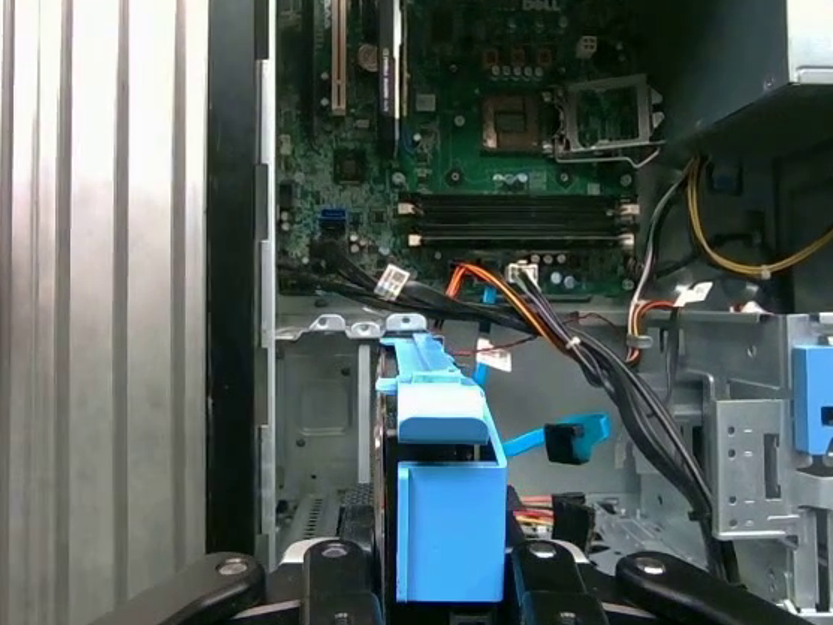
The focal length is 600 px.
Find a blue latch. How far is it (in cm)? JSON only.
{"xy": [830, 374], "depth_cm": 25.1}
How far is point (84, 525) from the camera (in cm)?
40.2
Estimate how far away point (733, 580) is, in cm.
27.0
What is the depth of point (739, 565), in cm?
28.4
